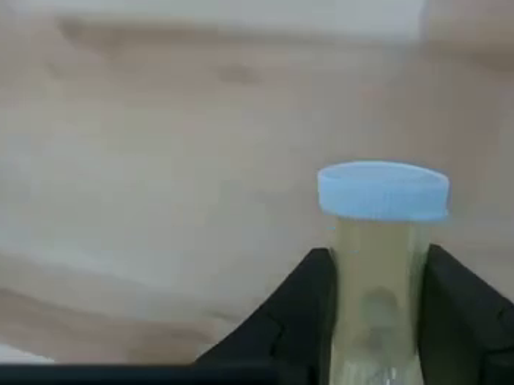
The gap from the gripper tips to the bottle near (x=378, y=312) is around 13 mm.
